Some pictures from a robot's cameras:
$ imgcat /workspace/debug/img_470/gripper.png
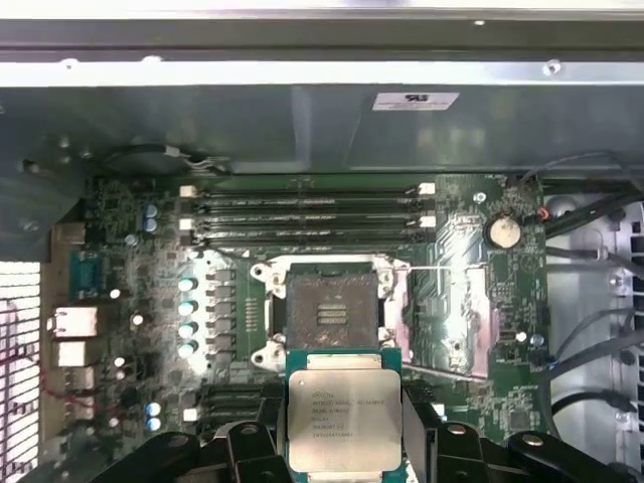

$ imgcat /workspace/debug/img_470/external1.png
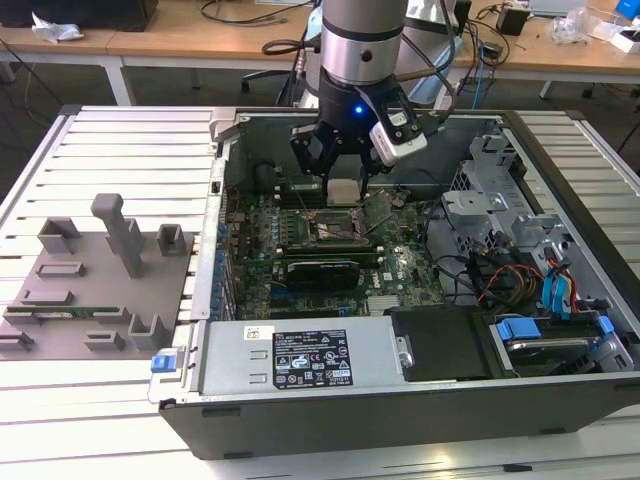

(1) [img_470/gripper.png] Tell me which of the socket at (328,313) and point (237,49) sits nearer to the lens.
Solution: The closer one is point (237,49).
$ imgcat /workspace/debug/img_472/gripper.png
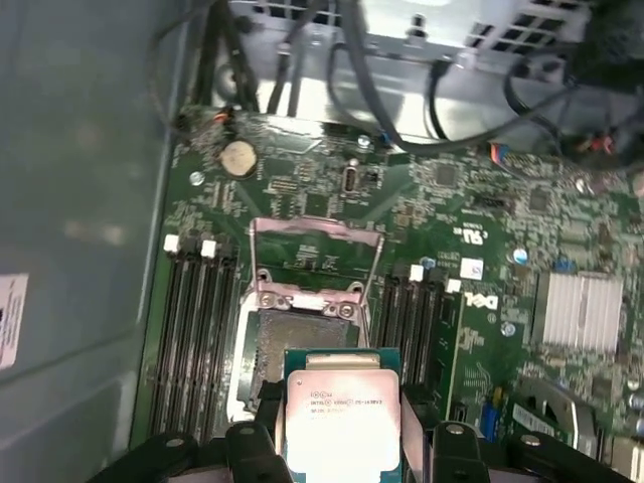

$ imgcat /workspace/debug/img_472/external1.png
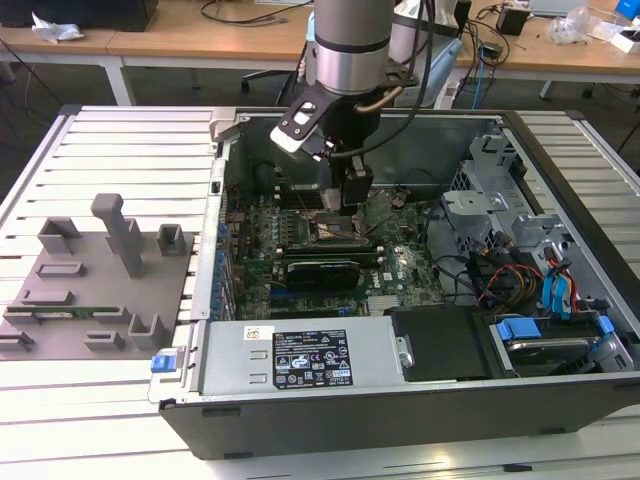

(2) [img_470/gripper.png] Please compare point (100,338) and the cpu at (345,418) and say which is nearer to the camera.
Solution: Should be the cpu at (345,418).
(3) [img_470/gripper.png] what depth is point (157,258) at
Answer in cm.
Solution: I'd say 26.0 cm.
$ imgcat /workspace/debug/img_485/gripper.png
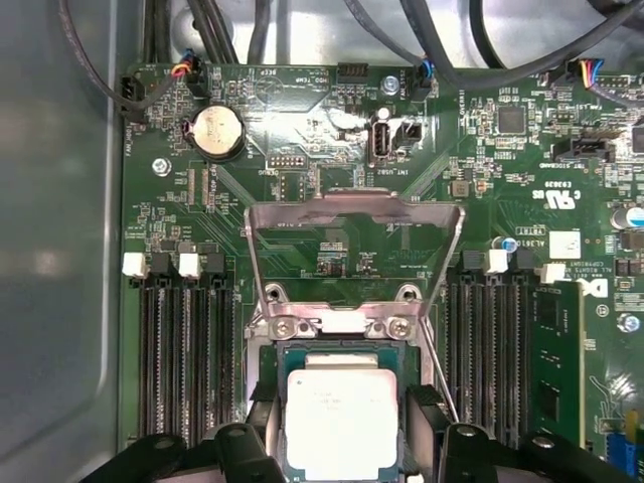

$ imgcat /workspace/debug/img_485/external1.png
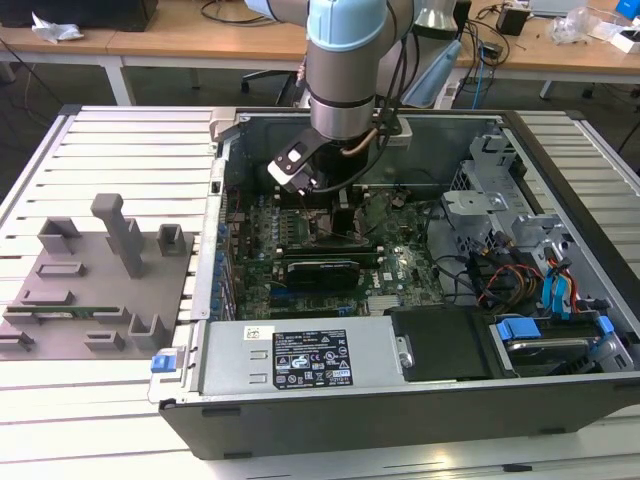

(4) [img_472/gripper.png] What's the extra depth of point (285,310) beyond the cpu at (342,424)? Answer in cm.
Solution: Depth difference is 8.8 cm.
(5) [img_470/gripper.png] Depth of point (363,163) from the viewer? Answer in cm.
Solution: 24.7 cm or so.
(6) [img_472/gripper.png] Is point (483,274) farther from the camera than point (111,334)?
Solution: yes
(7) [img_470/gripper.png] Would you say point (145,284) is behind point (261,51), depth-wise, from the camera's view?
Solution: yes
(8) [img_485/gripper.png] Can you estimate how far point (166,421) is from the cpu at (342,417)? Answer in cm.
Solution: Somewhere around 7.3 cm.
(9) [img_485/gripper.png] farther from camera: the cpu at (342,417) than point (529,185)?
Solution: no
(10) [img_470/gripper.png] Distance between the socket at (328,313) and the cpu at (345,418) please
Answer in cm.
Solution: Roughly 11.4 cm.
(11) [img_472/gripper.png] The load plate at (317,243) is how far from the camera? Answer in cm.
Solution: Approximately 23.8 cm.
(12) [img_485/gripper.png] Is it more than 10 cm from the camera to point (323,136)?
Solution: yes
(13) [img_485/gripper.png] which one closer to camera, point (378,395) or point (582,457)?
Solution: Looks like point (582,457).
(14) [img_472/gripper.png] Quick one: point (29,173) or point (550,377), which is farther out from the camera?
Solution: Point (550,377), by depth.
